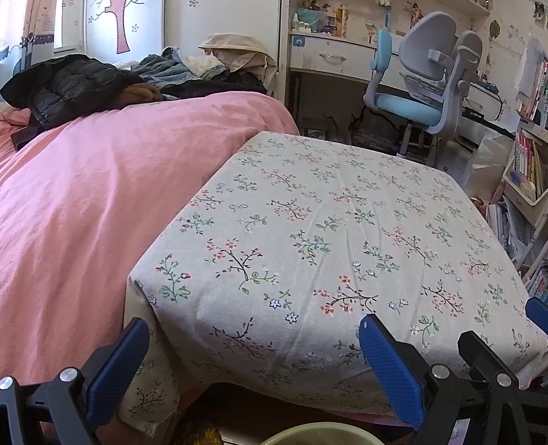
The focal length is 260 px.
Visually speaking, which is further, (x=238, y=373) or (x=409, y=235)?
(x=409, y=235)

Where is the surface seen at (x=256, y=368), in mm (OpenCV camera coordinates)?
(-15, 140, 221)

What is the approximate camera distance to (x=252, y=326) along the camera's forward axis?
7.68 inches

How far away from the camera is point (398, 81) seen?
1.060 metres

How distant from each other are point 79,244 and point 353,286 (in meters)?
0.267

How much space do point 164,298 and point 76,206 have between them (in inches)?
5.91

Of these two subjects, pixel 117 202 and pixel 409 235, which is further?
pixel 409 235

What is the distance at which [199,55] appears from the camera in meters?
1.110

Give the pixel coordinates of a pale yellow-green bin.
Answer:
[373, 442]

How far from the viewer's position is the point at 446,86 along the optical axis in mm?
703

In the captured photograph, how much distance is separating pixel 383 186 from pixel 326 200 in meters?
0.143

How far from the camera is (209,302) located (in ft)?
0.662

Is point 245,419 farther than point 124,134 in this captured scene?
Yes

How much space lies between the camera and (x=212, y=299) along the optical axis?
20.3 cm

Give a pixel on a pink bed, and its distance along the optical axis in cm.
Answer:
(43, 217), 19.3 cm

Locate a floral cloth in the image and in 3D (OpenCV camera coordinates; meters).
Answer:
(339,234), at (0.076, 0.013, 0.296)

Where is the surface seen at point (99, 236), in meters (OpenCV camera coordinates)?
(-0.175, 0.011, 0.219)

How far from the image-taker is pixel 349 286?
229 millimetres

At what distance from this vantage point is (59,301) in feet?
0.516

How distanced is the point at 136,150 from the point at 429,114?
3.157 ft
